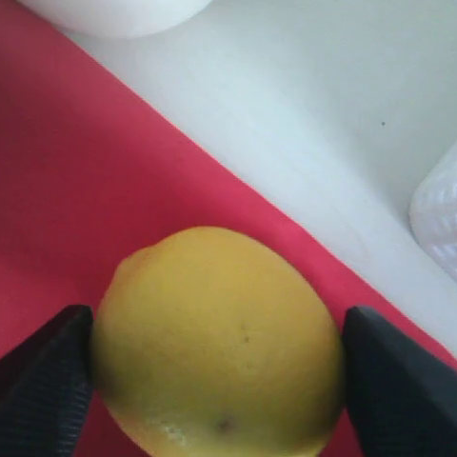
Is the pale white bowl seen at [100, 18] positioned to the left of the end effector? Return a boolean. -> true
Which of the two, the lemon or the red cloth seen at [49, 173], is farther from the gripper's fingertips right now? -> the red cloth
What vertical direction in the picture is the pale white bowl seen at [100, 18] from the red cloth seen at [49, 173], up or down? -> up
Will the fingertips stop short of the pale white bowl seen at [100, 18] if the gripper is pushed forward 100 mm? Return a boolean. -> false
